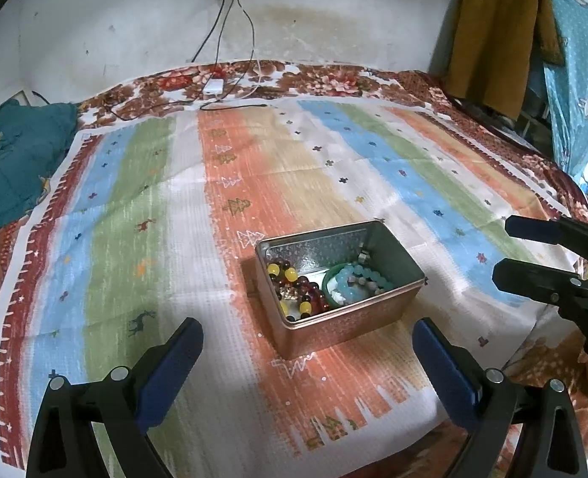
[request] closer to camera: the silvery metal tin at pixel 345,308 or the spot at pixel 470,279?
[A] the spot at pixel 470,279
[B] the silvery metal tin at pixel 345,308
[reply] B
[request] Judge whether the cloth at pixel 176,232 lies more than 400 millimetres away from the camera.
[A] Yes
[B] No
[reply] B
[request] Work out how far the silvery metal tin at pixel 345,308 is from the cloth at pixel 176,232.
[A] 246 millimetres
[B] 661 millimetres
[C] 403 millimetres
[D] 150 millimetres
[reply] A
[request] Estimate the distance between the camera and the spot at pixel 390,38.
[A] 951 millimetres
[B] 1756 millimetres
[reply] A
